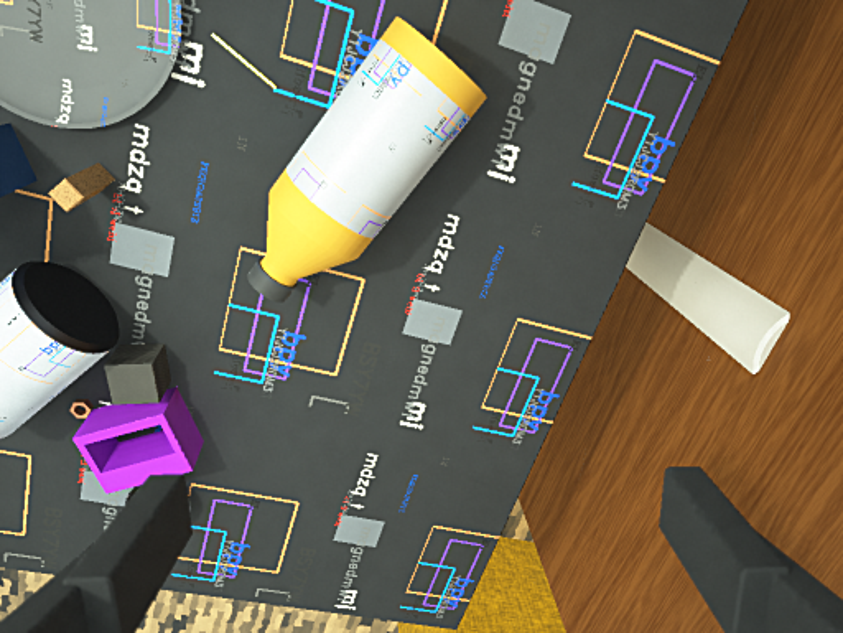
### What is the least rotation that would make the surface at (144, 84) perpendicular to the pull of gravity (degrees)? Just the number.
24

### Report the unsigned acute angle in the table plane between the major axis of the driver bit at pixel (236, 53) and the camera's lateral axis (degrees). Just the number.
41

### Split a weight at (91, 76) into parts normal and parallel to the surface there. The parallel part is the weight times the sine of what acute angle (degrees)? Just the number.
0

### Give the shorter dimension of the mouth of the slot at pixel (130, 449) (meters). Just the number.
0.026

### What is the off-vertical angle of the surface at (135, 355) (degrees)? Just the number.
0

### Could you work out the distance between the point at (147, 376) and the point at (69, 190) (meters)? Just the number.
0.138

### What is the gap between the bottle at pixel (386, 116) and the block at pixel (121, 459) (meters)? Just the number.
0.123

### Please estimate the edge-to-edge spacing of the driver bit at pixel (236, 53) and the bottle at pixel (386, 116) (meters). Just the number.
0.040

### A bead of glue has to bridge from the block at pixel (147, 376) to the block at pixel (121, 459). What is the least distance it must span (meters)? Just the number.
0.006

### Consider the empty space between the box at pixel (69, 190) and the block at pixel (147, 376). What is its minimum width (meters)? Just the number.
0.113

